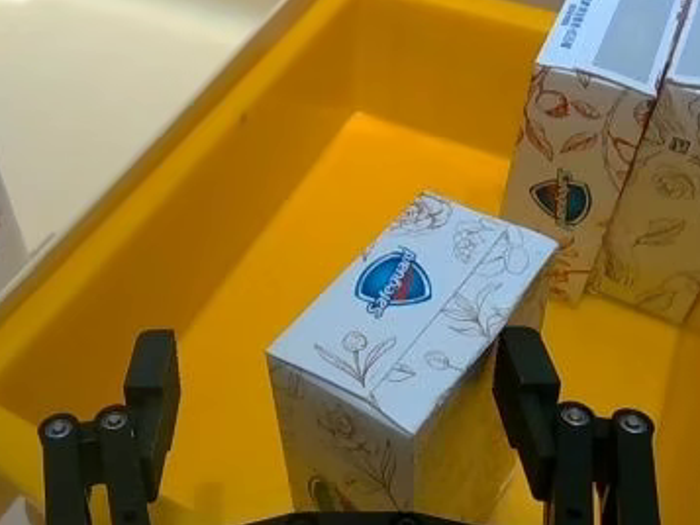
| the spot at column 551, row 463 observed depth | 14.8 centimeters |
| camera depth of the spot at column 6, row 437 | 17.6 centimeters |
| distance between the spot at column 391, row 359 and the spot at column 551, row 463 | 3.5 centimeters |
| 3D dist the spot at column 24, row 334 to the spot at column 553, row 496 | 13.3 centimeters |
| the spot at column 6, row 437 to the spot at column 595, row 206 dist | 18.7 centimeters |
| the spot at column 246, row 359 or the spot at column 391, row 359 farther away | the spot at column 246, row 359 |
